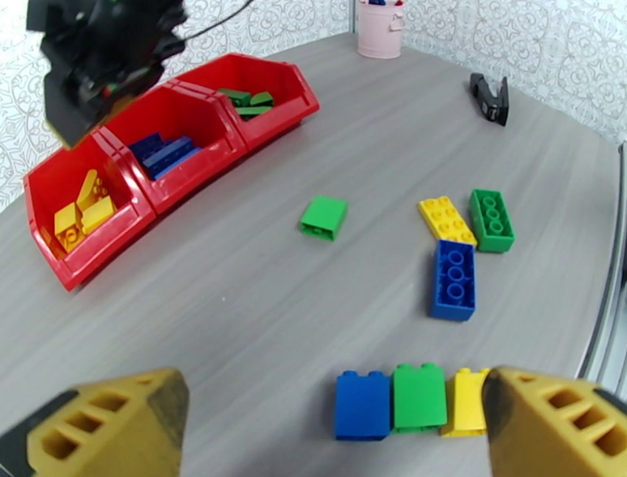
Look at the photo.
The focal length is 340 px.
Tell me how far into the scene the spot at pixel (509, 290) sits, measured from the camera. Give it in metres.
0.255 metres
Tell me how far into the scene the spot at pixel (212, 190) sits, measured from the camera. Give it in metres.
0.358 metres
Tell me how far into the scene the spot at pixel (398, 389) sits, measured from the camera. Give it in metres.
0.184 metres
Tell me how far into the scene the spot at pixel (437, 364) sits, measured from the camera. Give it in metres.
0.221 metres
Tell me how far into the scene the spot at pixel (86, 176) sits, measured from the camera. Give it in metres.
0.361 metres
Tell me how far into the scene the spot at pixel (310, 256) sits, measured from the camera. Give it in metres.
0.293 metres
